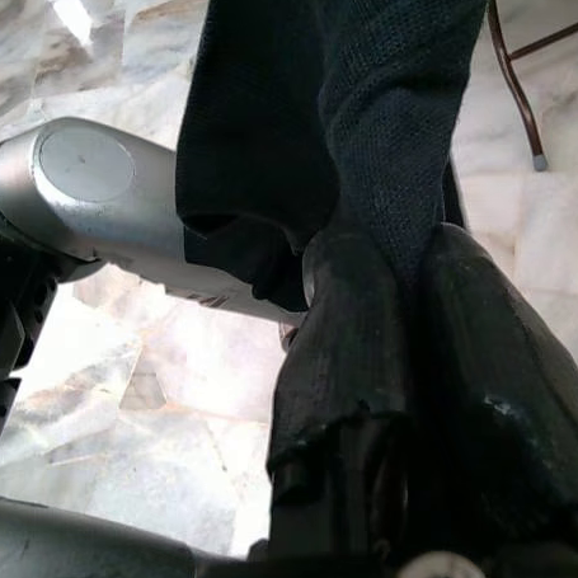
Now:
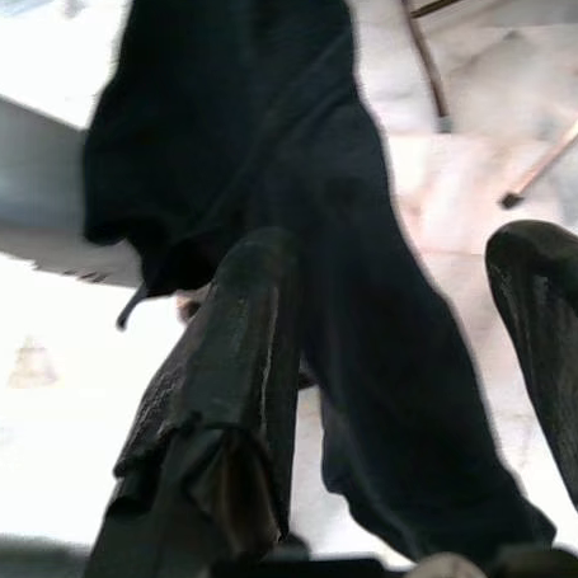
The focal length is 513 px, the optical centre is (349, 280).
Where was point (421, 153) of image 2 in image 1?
[516, 191]
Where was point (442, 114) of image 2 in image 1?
[538, 153]
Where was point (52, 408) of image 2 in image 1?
[159, 430]
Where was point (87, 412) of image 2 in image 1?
[188, 436]
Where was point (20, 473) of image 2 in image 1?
[129, 489]
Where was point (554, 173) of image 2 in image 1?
out of view
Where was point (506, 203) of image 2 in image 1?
out of view
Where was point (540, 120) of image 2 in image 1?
out of view
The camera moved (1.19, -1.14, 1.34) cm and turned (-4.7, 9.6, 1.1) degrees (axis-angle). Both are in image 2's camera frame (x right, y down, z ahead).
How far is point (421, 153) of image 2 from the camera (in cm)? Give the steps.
In image 1: (516, 191)
Lens distortion: small
Without the rotation = (516, 191) rotated by (4.7, -9.6, -1.1) degrees = (425, 149)
Shift in x = 425 − 421 = 4 px, too small to triangulate
Depth ≈ 100.9 cm
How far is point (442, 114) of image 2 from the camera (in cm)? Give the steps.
In image 1: (538, 153)
Lens distortion: small
Without the rotation = (538, 153) rotated by (4.7, -9.6, -1.1) degrees = (446, 111)
Shift in x = 446 − 442 = 4 px, too small to triangulate
Depth ≈ 100.8 cm
